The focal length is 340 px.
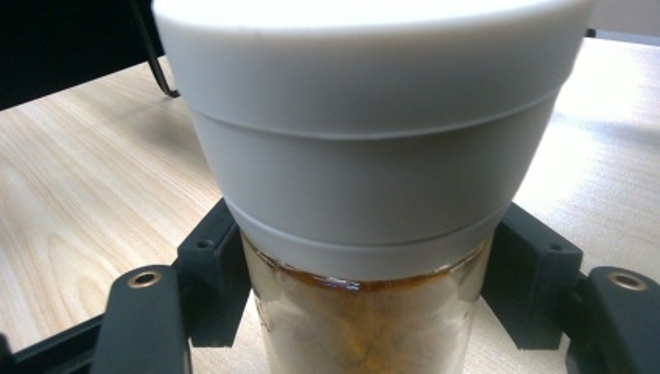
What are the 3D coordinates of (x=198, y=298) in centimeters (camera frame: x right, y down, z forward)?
(-2.8, 2.4, 7.3)

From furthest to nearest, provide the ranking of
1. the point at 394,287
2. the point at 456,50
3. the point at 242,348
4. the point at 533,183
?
the point at 533,183 > the point at 242,348 > the point at 394,287 > the point at 456,50

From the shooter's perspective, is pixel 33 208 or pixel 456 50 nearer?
pixel 456 50

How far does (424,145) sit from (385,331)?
0.133 feet

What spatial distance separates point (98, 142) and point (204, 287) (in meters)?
0.341

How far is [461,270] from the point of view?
0.065 meters

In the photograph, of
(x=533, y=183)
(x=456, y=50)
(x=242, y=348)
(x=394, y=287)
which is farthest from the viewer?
(x=533, y=183)

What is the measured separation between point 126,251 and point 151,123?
180mm

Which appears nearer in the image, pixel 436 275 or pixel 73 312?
pixel 436 275

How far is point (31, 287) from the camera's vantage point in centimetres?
21.1

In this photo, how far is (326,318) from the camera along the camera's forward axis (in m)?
0.067

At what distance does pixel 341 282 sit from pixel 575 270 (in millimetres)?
49

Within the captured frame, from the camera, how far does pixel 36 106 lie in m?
0.410

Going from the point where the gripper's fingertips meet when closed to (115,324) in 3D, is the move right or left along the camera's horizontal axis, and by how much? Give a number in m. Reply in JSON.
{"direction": "left", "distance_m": 0.044}

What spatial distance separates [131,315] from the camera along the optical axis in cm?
5.6

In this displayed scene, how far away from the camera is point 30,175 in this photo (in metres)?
0.302

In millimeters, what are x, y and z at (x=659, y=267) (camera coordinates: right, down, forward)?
(180, 44, 184)

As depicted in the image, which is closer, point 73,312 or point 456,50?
point 456,50

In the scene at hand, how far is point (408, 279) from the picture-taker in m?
0.061

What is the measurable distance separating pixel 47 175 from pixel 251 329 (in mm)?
256

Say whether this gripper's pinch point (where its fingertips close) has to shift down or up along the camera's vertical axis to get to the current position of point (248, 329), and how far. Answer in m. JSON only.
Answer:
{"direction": "down", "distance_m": 0.071}

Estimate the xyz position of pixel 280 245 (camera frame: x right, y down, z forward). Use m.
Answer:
(-0.009, 0.010, 0.060)

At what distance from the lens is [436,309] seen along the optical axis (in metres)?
0.067

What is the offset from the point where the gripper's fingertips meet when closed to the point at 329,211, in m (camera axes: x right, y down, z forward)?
(-0.009, -0.003, -0.061)

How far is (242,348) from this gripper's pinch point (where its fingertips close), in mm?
114

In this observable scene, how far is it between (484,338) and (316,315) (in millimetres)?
135

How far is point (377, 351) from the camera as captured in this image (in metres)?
0.069
